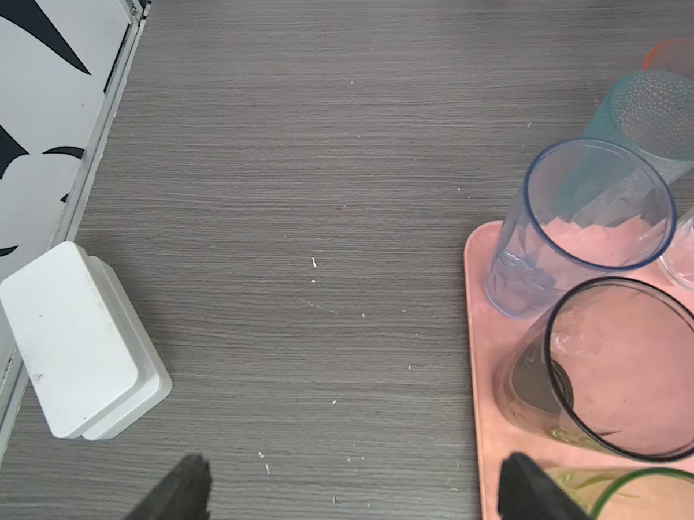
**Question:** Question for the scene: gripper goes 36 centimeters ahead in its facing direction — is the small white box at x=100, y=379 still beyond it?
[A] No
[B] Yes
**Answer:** A

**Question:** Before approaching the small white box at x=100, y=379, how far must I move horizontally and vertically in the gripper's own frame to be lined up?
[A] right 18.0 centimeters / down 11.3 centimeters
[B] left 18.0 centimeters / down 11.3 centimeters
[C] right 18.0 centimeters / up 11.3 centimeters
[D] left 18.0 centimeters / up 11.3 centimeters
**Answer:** B

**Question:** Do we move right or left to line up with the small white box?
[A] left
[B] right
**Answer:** A

